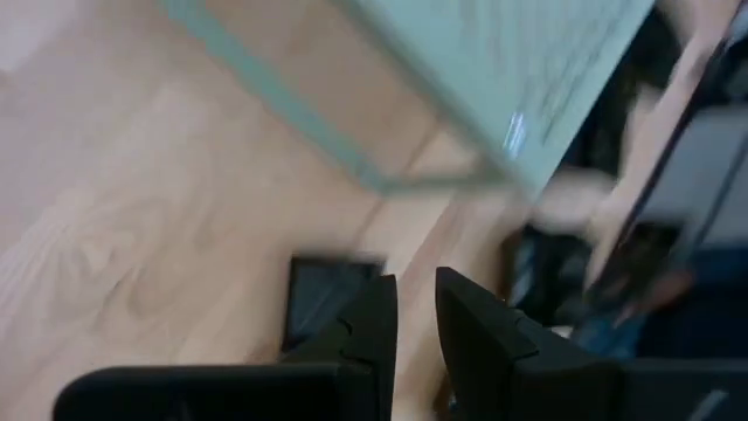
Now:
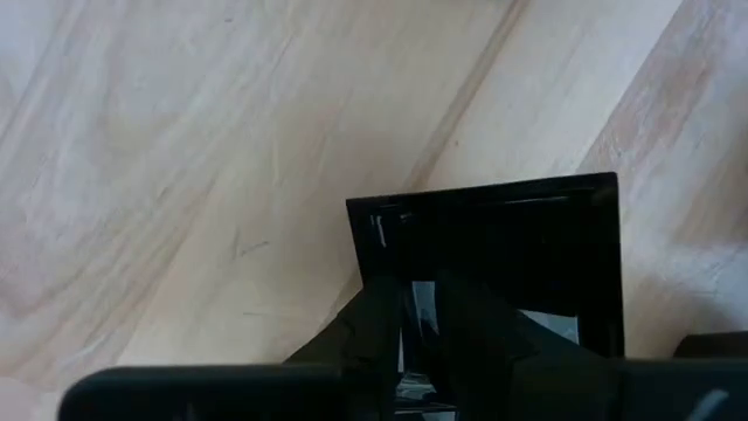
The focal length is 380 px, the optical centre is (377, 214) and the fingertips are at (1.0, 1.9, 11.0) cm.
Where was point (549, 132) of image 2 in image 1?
[393, 251]
